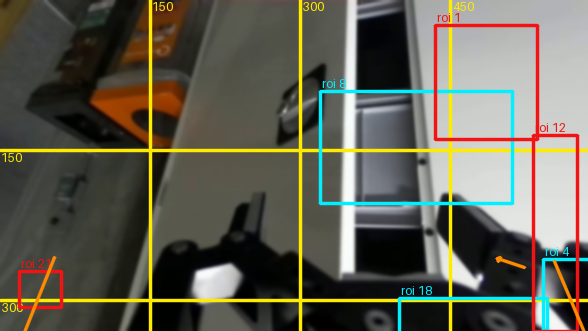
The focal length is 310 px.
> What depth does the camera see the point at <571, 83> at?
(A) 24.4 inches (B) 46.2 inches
(A)
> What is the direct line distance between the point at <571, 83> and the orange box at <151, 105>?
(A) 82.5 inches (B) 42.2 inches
(B)
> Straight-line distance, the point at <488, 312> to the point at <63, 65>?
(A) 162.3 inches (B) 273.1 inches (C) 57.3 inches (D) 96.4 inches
(C)
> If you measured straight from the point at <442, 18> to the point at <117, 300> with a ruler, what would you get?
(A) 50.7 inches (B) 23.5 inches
(A)
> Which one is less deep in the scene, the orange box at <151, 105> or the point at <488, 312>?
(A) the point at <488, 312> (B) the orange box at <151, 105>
(A)
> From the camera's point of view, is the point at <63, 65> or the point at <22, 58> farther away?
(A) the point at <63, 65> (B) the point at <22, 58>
(B)
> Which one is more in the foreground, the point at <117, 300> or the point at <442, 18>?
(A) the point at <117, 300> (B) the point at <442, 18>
(B)
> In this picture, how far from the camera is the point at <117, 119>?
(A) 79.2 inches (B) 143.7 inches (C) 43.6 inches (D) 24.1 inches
(C)
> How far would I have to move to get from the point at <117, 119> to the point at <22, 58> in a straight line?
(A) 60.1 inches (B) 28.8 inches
(B)
